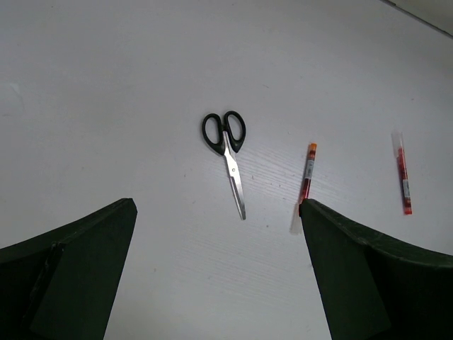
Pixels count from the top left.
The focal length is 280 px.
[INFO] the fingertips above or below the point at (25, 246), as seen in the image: Above.
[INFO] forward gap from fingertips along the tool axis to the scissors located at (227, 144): 7.9 inches.
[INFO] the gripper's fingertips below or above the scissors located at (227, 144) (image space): Below.
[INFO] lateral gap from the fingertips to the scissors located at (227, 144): Right: 0.2 inches.
